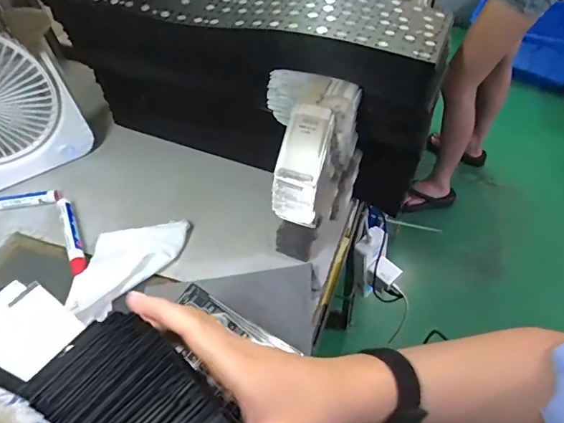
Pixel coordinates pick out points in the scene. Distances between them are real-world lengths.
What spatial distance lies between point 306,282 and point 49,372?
267mm

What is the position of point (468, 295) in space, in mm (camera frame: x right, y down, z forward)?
(848, 380, 1829)

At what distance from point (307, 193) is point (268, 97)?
0.387 ft

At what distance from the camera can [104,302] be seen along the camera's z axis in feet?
1.543

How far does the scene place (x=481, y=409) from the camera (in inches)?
12.58

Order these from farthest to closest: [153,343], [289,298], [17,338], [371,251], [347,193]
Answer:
1. [371,251]
2. [347,193]
3. [289,298]
4. [17,338]
5. [153,343]

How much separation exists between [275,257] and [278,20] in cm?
25.1

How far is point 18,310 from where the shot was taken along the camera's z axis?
35.6 centimetres

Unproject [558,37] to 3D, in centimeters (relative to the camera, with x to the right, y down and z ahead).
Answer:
(148.7, -93.5, 213.0)

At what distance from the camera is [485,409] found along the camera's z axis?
319mm

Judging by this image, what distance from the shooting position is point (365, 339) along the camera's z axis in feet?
4.210

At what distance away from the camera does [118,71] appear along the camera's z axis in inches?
21.93

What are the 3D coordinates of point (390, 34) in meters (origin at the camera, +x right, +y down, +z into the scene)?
(0.099, -0.161, 0.373)

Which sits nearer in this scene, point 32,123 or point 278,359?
point 278,359

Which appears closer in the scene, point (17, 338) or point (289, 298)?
point (17, 338)

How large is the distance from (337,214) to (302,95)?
166 mm

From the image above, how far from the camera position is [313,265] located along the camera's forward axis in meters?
0.480

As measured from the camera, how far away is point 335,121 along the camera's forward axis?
38.9 cm

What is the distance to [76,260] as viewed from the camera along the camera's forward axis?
50.0 cm

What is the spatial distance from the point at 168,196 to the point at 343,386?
1.237ft

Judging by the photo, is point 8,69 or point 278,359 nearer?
point 278,359

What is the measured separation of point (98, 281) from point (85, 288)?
0.046ft

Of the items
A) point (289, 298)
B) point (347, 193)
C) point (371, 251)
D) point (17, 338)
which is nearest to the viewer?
point (17, 338)
